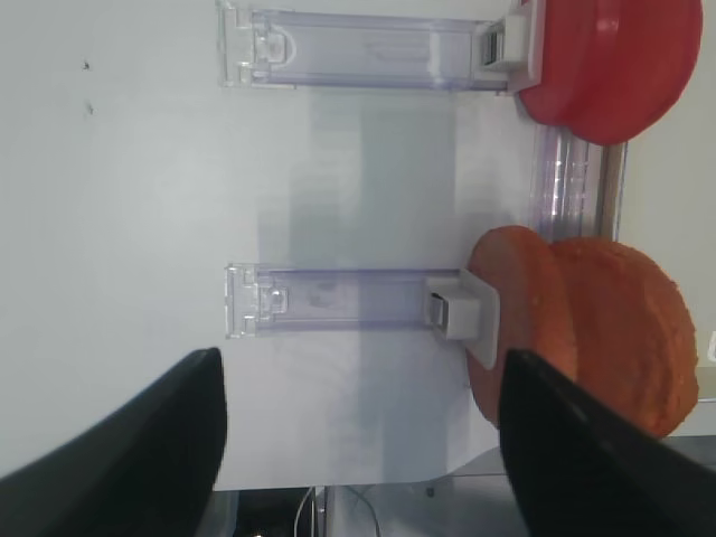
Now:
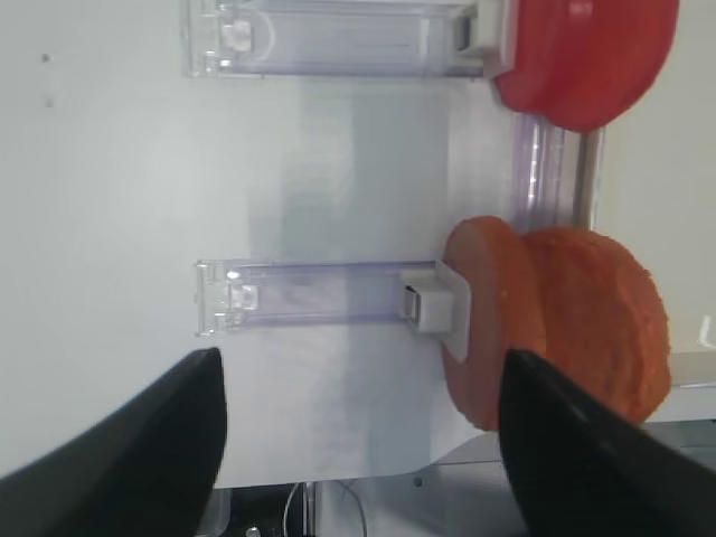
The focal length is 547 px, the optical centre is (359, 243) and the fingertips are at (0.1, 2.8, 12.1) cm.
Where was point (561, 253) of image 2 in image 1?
[587, 263]
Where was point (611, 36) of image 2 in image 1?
[639, 51]
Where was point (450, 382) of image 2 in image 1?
[475, 389]
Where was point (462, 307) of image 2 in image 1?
[490, 314]
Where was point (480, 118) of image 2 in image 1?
[503, 132]
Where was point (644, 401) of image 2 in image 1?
[673, 411]
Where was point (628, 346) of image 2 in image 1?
[657, 357]
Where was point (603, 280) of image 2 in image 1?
[630, 290]
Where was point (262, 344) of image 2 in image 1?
[286, 347]
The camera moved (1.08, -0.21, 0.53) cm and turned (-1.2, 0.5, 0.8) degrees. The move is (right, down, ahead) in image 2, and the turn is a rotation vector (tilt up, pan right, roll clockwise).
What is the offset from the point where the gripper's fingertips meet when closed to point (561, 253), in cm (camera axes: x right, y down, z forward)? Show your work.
Match in image 1: (587, 263)
Lens distortion: small
Without the rotation = (587, 263) rotated by (1.2, -0.5, -0.8) degrees = (581, 248)
Shift in x = 581 − 561 = 20 px
Pixels from centre = 581 − 359 = 222 px
Depth = (focal length × move right − pixels from centre × move ahead) ÷ shift = (547 × 1.08 − 222 × 0.53) ÷ 20 = (590.76 − 117.66) ÷ 20 = 473.1 ÷ 20 = 23.7 cm
Right of the camera = (x − centre x) × depth ÷ focal length = (561 − 359) × 23.7 ÷ 547 = 8.8 cm
Down from the camera = (y − centre y) × depth ÷ focal length = (253 − 243) × 23.7 ÷ 547 = 0.4 cm
Offset = (right, down, depth) − fingertips = (8.8, 0.4, 23.7) − (0.1, 2.8, 12.1) = (8.7, -2.4, 11.6) cm
Between the fingers? no
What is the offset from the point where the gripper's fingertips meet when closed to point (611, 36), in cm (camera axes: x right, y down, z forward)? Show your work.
Match in image 1: (639, 51)
Lens distortion: small
Without the rotation = (639, 51) rotated by (1.2, -0.5, -0.8) degrees = (632, 35)
Shift in x = 632 − 611 = 21 px
Pixels from centre = 632 − 359 = 273 px
Depth = (focal length × move right − pixels from centre × move ahead) ÷ shift = (547 × 1.08 − 273 × 0.53) ÷ 21 = (590.76 − 144.69) ÷ 21 = 446.07 ÷ 21 = 21.2 cm
Right of the camera = (x − centre x) × depth ÷ focal length = (611 − 359) × 21.2 ÷ 547 = 9.8 cm
Down from the camera = (y − centre y) × depth ÷ focal length = (36 − 243) × 21.2 ÷ 547 = -8.0 cm
Offset = (right, down, depth) − fingertips = (9.8, -8.0, 21.2) − (0.1, 2.8, 12.1) = (9.7, -10.8, 9.1) cm
Between the fingers? no
